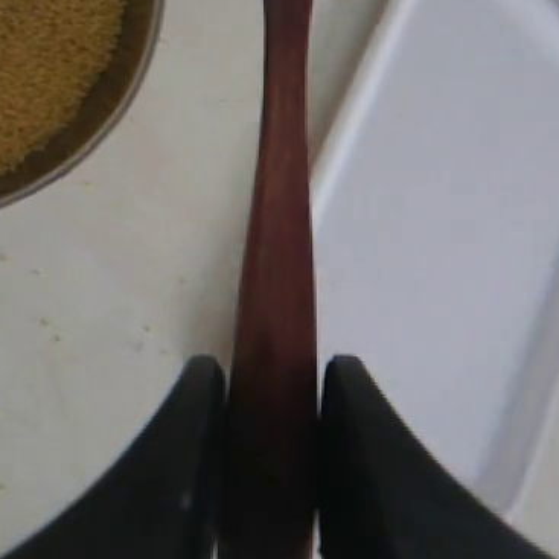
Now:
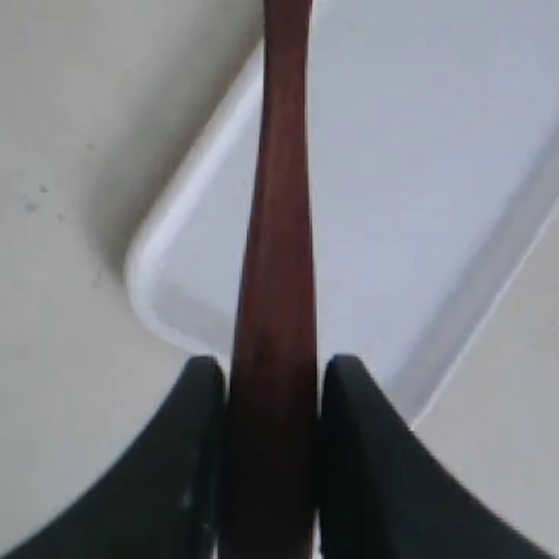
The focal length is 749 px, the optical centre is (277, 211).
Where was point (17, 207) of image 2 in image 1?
[127, 349]
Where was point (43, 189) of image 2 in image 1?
[147, 329]
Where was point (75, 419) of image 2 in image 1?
hidden
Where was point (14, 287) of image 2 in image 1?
[130, 427]
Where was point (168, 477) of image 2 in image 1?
on the gripper
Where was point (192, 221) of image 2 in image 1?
hidden
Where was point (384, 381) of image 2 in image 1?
[473, 475]
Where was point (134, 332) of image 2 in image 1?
hidden
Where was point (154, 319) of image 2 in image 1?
hidden
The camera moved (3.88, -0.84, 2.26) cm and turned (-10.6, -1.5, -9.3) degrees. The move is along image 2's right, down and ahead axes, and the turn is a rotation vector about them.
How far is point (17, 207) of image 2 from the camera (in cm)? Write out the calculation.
Same point in image 1: (127, 349)
Lens distortion: small
With the camera's turn undone = (127, 349) rotated by (10.6, 1.5, 9.3) degrees = (140, 185)
Shift in x = 140 - 17 = 123 px
Pixels from centre = 140 - 277 = -137 px
Depth = (focal length * move right - pixels from centre * move ahead) / shift = (749 * 3.88 - (-137) * 2.26) / 123 = (2906.12 - (-309.62)) / 123 = 3215.74 / 123 = 26.1 cm
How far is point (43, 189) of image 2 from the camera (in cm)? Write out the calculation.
Same point in image 1: (147, 329)
Lens distortion: small
With the camera's turn undone = (147, 329) rotated by (10.6, 1.5, 9.3) degrees = (162, 169)
Shift in x = 162 - 43 = 119 px
Pixels from centre = 162 - 277 = -115 px
Depth = (focal length * move right - pixels from centre * move ahead) / shift = (749 * 3.88 - (-115) * 2.26) / 119 = (2906.12 - (-259.9)) / 119 = 3166.02 / 119 = 26.6 cm
